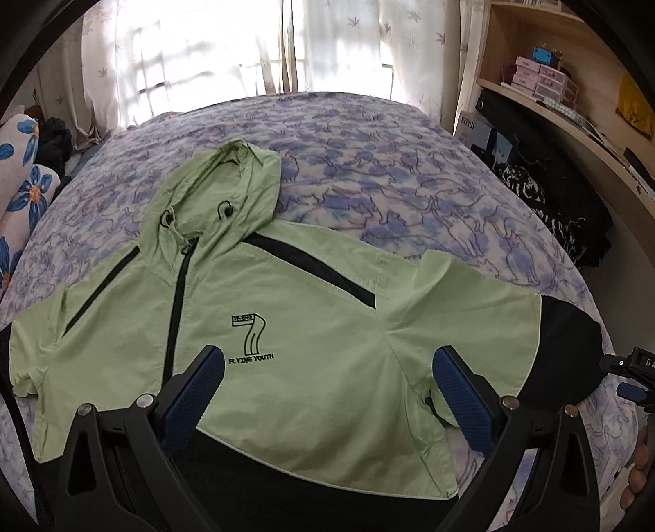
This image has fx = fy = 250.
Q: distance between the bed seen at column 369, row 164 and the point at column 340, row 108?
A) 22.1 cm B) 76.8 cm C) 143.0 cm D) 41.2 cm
D) 41.2 cm
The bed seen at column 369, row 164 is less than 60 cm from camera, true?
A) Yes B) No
A) Yes
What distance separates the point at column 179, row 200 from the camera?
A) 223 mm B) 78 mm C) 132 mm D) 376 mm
D) 376 mm
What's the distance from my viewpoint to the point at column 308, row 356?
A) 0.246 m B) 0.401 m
A) 0.246 m
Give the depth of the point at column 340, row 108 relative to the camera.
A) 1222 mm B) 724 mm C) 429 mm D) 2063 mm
B) 724 mm
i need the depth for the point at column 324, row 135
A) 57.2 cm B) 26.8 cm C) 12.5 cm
A) 57.2 cm
